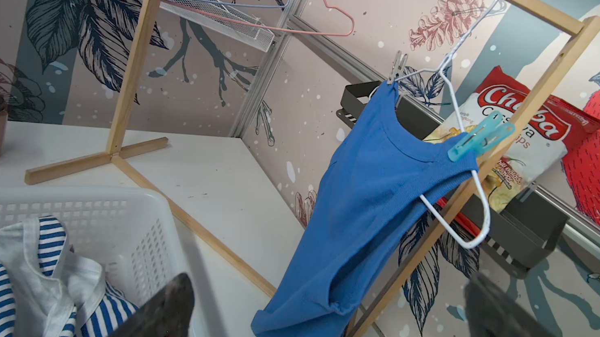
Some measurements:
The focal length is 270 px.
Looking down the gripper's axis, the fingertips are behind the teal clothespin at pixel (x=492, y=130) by 14.9 cm.
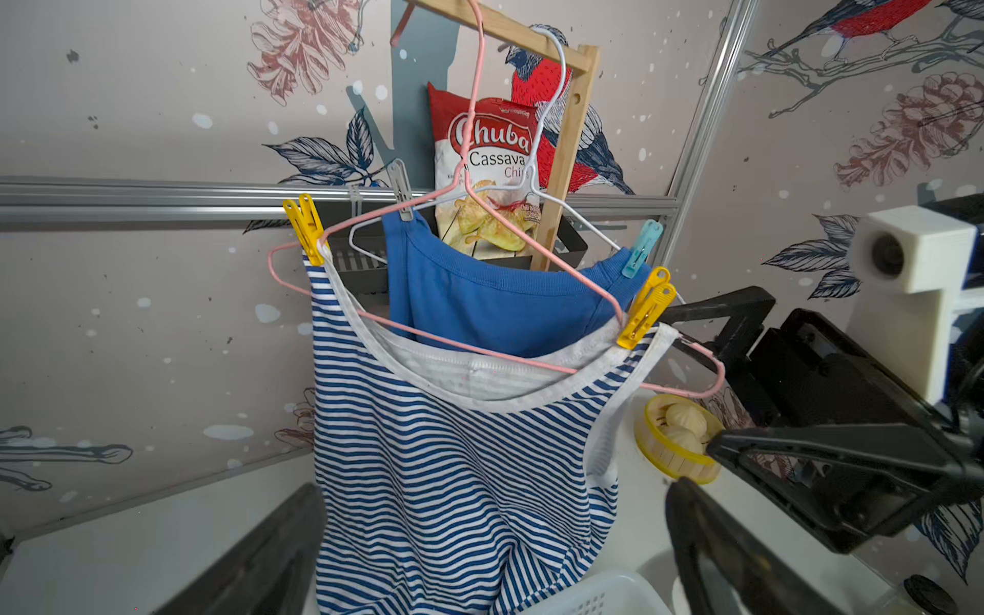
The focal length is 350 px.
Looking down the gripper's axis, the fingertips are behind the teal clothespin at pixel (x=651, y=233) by 25.9 cm.
